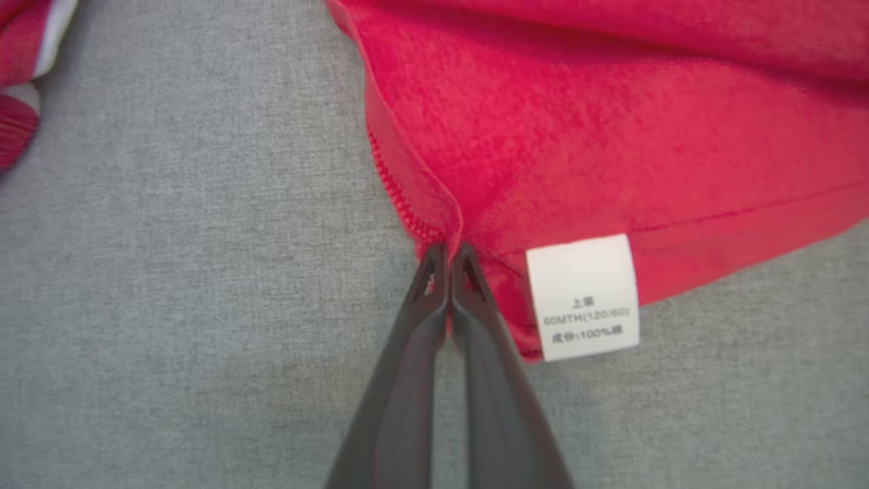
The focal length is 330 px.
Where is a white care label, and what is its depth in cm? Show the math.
Pixel: (580, 272)
Edge pixels: (576, 241), (594, 353)
Apparent span = √((594 − 576)² + (353 − 241)²) = 113 px
True span ≈ 3.0 cm
Distance = focal length × true span ÷ apparent span = 330 × 3.0 ÷ 113 = 8.8 cm
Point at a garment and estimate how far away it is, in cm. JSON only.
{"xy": [656, 121], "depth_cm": 10.1}
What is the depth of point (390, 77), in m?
0.110
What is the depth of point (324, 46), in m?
0.116
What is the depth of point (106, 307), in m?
0.117
